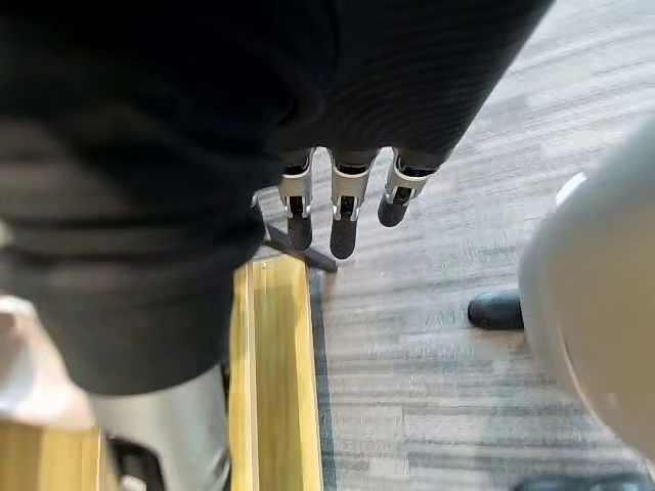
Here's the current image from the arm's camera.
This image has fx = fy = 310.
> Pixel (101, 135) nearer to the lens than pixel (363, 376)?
Yep.
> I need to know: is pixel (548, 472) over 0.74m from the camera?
Nope.
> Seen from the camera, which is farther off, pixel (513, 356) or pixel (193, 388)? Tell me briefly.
Depth comparison of pixel (513, 356) and pixel (193, 388): the farther is pixel (513, 356).
